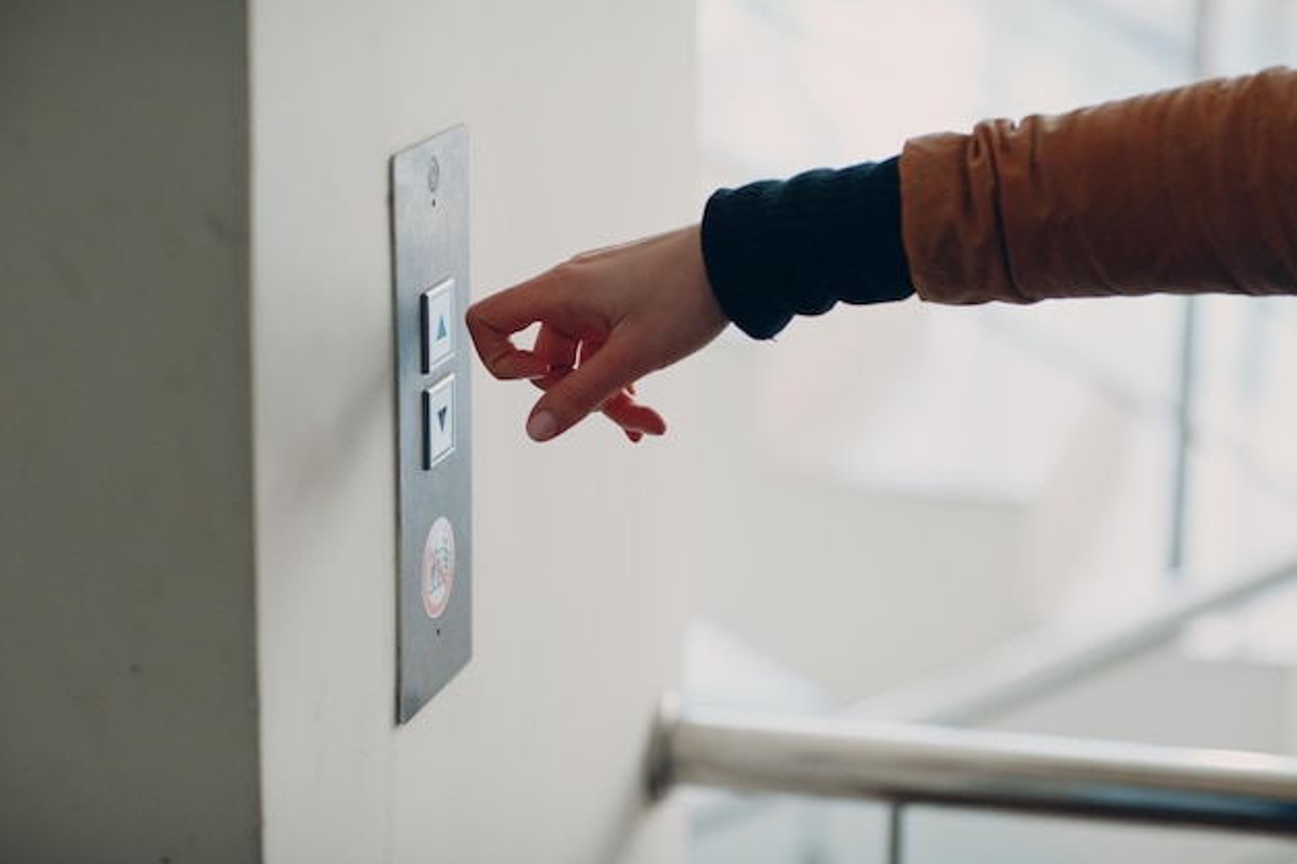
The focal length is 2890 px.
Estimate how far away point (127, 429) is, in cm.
105.5
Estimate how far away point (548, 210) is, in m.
1.372
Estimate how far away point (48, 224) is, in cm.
104.4
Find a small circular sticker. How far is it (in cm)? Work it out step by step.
Position in the image: (438, 566)
Edges: (434, 616), (444, 516)
Size in pixels = sqrt((444 - 434)**2 + (616 - 516)**2) = 100 px
Real size ~ 4.3 cm
Distance = focal length * real size / size in pixels = 2890 * 4.3 / 100 = 124.3 cm
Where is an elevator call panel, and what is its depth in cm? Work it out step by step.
Position in the image: (434, 417)
Edges: (429, 699), (434, 139)
Size in pixels = sqrt((434 - 429)**2 + (699 - 139)**2) = 560 px
Real size ~ 23.5 cm
Distance = focal length * real size / size in pixels = 2890 * 23.5 / 560 = 121.3 cm
